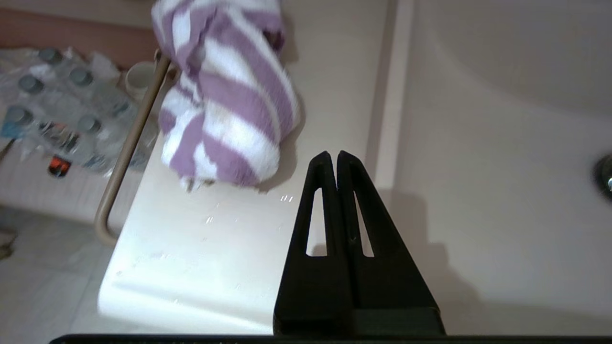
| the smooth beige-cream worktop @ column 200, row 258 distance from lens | 275 mm |
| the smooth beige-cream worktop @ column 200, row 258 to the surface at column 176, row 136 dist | 108 mm |
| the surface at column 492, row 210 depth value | 324 mm |
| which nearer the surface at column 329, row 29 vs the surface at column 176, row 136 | the surface at column 176, row 136 |
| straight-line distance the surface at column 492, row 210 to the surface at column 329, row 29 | 274 mm |
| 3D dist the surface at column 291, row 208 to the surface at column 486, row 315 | 207 mm |
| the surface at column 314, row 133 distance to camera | 322 mm |
